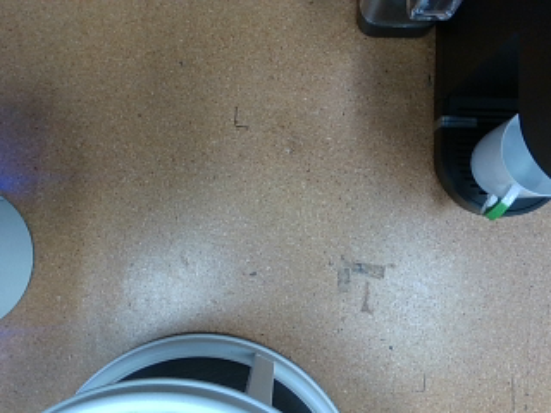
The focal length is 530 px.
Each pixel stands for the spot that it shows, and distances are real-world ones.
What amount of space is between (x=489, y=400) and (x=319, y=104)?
329 mm

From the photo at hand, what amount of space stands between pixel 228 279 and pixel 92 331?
140mm

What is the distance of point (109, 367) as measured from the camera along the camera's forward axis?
1.514ft

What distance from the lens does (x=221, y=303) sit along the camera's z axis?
51.5cm

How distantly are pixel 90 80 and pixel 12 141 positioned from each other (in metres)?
0.098

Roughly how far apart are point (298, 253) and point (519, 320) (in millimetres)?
220

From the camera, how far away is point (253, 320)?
51.3cm

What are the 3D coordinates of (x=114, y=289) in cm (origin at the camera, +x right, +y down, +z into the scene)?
(-16.6, 8.2, 51.7)

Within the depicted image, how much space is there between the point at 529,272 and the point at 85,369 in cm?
43.8

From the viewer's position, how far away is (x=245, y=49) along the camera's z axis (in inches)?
20.80

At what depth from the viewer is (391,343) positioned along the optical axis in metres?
0.510

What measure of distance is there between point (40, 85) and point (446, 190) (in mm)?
413

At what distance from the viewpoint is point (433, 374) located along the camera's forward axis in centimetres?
50.8

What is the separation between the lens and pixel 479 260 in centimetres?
51.3

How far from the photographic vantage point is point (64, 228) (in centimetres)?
52.1

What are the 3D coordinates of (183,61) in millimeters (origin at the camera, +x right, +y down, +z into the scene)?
(-101, -145, 529)

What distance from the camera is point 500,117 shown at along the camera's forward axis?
1.615ft

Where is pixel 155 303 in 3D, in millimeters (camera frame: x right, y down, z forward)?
(-125, 95, 516)
